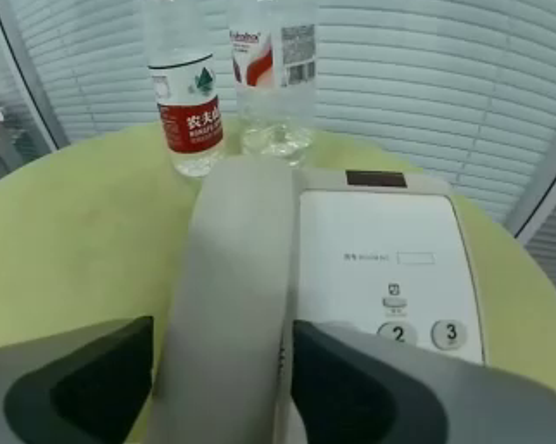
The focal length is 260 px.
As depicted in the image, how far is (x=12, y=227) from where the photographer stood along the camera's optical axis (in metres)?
0.216

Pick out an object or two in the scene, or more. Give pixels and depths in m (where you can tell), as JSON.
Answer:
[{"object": "red-capped bottle", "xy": [187, 64], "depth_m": 0.189}, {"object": "telephone", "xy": [389, 256], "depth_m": 0.143}, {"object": "handset", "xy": [227, 308], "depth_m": 0.095}, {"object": "clear bottle", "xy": [271, 47]}]

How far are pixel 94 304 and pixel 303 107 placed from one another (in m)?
0.235

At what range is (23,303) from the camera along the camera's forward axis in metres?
0.160

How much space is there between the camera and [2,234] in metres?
0.207

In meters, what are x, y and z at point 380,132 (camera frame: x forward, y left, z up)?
(0.400, -0.167, 0.138)

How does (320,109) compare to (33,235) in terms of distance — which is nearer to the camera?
(33,235)

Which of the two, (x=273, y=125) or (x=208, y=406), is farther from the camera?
(x=273, y=125)

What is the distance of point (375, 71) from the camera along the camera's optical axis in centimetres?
33.2

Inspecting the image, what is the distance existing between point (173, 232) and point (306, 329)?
0.575ft

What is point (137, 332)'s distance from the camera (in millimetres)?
78

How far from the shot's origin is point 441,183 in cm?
16.6

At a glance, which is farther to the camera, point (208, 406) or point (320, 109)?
point (320, 109)

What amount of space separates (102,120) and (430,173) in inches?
27.01

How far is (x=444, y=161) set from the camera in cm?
41.5

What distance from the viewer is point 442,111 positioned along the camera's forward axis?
0.353 m

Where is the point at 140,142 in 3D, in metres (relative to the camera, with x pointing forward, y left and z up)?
(0.335, 0.200, 0.117)

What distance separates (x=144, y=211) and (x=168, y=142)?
0.260 ft
